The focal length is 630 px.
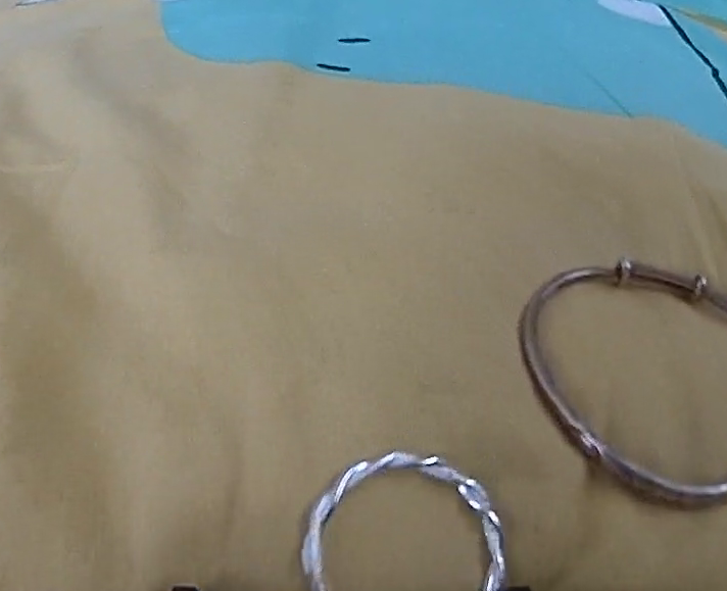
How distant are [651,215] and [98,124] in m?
0.18

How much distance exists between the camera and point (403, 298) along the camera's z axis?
5.80 inches

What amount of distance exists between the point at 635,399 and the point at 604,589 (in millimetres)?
46

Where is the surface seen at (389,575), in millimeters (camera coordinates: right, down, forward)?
(5, 48, 101)

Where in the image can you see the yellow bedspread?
(155, 258)

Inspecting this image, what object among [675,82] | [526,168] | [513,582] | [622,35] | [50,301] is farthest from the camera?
[622,35]

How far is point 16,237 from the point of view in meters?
0.16

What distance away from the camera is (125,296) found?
0.15m

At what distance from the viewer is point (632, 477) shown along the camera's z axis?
0.12 m

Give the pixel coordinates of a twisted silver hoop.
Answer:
(407, 554)

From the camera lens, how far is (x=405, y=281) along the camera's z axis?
0.496 feet

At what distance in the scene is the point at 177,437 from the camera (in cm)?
11.9

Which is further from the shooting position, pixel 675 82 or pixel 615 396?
pixel 675 82

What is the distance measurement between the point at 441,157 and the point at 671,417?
10.1 centimetres

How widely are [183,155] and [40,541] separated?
12.6cm

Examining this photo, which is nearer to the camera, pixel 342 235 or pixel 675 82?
pixel 342 235

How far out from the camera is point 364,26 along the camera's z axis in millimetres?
271

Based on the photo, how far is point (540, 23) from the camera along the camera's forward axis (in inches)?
11.51

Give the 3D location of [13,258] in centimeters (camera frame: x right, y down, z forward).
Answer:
(-9.5, -1.5, 15.5)
